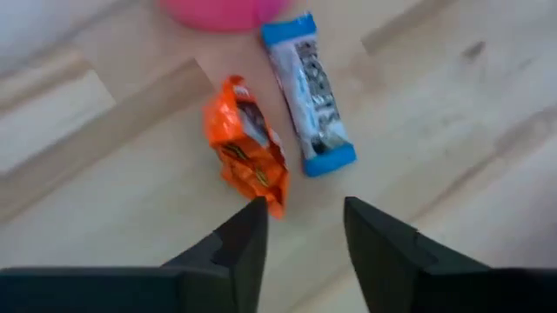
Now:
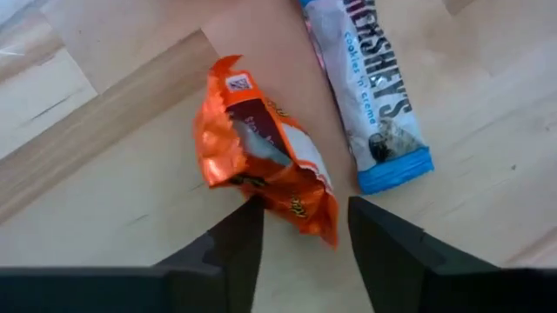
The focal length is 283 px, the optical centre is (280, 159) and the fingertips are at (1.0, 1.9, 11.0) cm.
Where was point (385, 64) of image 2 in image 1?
[322, 89]
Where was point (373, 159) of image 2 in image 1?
[315, 152]
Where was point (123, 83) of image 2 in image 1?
[136, 96]
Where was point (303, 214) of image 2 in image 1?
[266, 184]
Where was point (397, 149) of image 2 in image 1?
[330, 145]
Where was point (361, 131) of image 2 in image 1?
[307, 133]
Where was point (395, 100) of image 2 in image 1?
[329, 113]
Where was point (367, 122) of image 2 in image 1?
[310, 126]
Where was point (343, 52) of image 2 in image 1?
[294, 79]
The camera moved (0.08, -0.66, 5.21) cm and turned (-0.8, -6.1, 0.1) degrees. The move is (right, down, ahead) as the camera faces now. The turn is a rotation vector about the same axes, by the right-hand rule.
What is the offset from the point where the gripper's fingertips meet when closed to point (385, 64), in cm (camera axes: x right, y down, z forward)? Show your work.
Same point in image 1: (322, 89)
Lens distortion: small
With the camera's turn undone = (322, 89) rotated by (0.8, 6.1, -0.1) degrees = (353, 83)
Parallax in x = 353 - 385 = -32 px
Pixels from centre = 353 - 280 = 73 px
Depth = (focal length * move right - pixels from centre * move ahead) / parallax = (283 * 0.08 - 73 * 5.21) / (-32) = (22.64 - 380.33) / (-32) = -357.69 / (-32) = 11.2 cm
Right of the camera = (x - centre x) * depth / focal length = (385 - 280) * 11.2 / 283 = 4.2 cm
Down from the camera = (y - centre y) * depth / focal length = (64 - 159) * 11.2 / 283 = -3.8 cm
Offset = (right, down, depth) - fingertips = (4.2, -3.8, 11.2) - (1.0, 1.9, 11.0) = (3.2, -5.7, 0.2) cm
Between the fingers? no
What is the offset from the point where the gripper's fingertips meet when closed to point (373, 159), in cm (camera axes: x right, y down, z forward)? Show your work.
Same point in image 1: (315, 152)
Lens distortion: small
With the camera's turn undone = (315, 152) rotated by (0.8, 6.1, -0.1) degrees = (346, 148)
Parallax in x = 346 - 373 = -27 px
Pixels from centre = 346 - 280 = 66 px
Depth = (focal length * move right - pixels from centre * move ahead) / parallax = (283 * 0.08 - 66 * 5.21) / (-27) = (22.64 - 343.86) / (-27) = -321.22 / (-27) = 11.9 cm
Right of the camera = (x - centre x) * depth / focal length = (373 - 280) * 11.9 / 283 = 3.9 cm
Down from the camera = (y - centre y) * depth / focal length = (159 - 159) * 11.9 / 283 = 0.0 cm
Offset = (right, down, depth) - fingertips = (3.9, 0.0, 11.9) - (1.0, 1.9, 11.0) = (2.9, -1.9, 0.9) cm
Between the fingers? no
